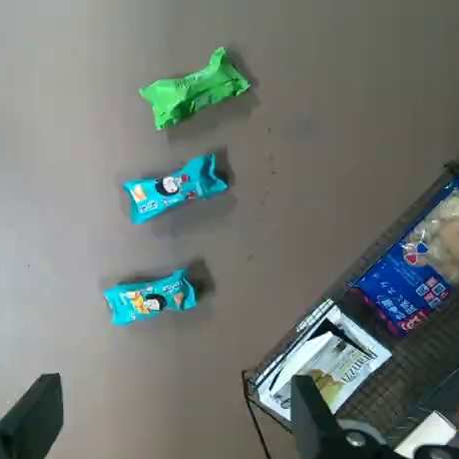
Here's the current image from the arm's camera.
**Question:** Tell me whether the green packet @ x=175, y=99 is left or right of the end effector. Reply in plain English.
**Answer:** With the gripper as reference, the green packet @ x=175, y=99 sits to the left.

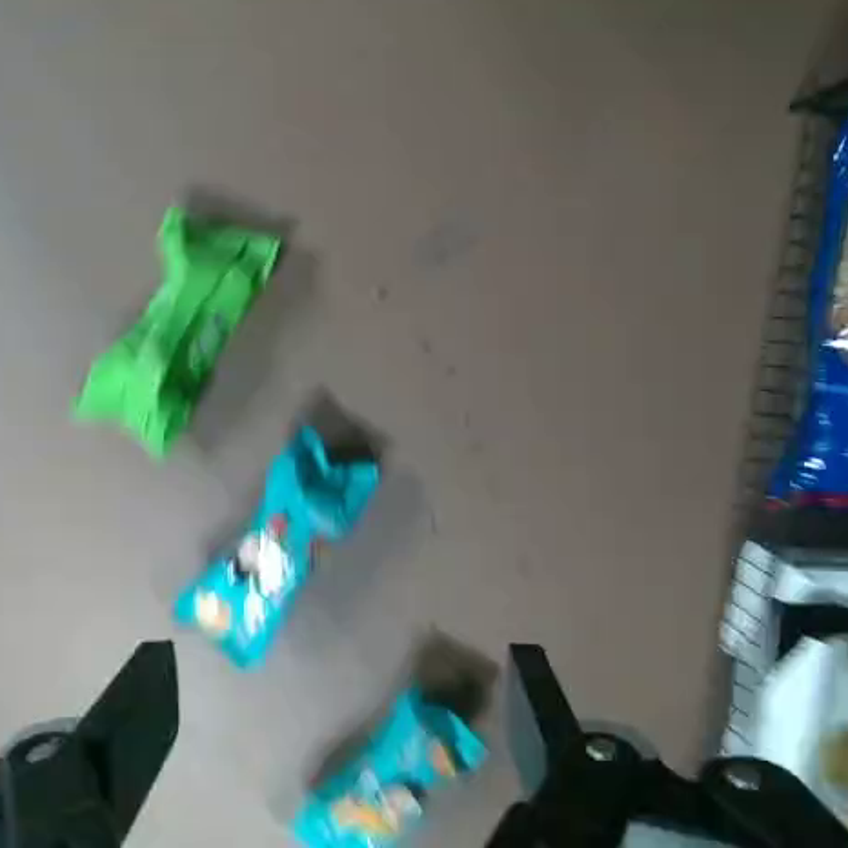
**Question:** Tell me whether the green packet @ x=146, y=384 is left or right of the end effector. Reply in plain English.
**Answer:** With the gripper as reference, the green packet @ x=146, y=384 sits to the left.

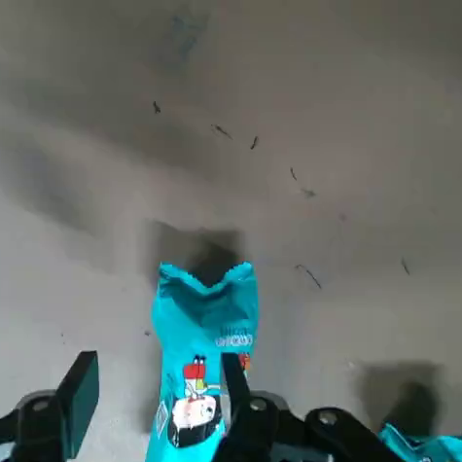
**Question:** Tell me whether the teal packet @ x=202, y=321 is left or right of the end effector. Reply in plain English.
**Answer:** With the gripper as reference, the teal packet @ x=202, y=321 sits to the right.

